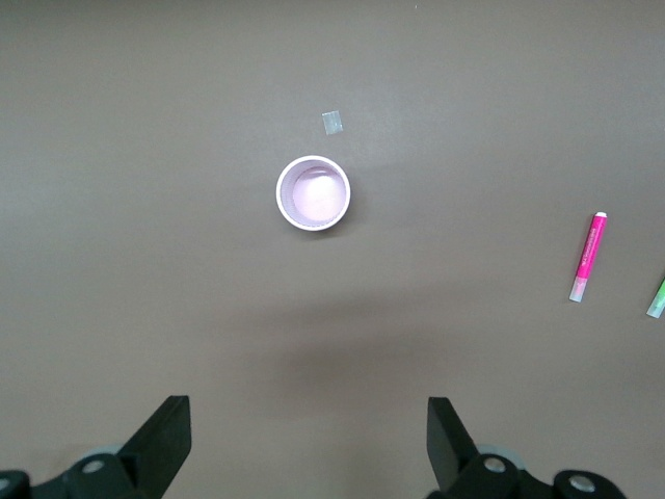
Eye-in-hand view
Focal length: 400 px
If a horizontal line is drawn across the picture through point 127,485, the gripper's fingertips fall above it.
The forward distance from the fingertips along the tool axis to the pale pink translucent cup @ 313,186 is 0.42 m.
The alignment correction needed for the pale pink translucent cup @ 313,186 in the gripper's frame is 0.02 m left and 0.12 m up.
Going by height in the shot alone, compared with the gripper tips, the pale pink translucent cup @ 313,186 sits higher.
